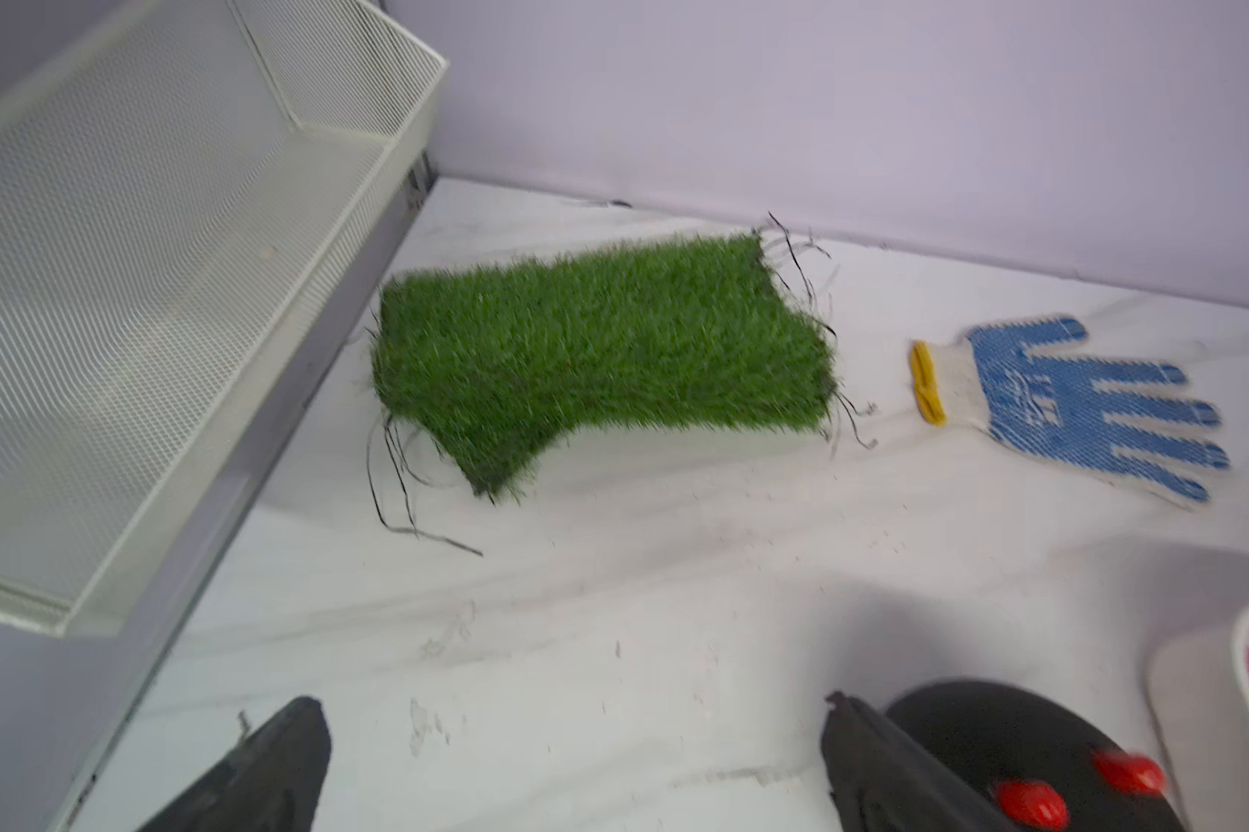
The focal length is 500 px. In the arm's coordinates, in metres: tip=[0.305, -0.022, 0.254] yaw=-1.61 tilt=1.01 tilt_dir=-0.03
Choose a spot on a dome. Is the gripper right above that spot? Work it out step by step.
Dome: pixel (1028, 736)
Spot straight below the gripper: (590, 752)
Offset right in the image: about 0.178 m
Offset up in the image: about 0.003 m
Image right, in the arm's axes = (cos(yaw), sin(yaw)) = (cos(-1.61), sin(-1.61)) = (-0.039, -0.999)
Image up, in the arm's axes = (-sin(yaw), cos(yaw)) = (0.999, -0.039)
Move = offset right * image right + offset up * image up = 0.178 * (-0.039, -0.999) + 0.003 * (0.999, -0.039) = (-0.004, -0.178) m
Target = tip + move = (0.305, -0.022) + (-0.004, -0.178) = (0.301, -0.200) m
Length of the move = sqrt((-0.004)^2 + (-0.178)^2) = 0.178 m
Lined up (within 0.02 m)? 0.178 >= 0.02, so no
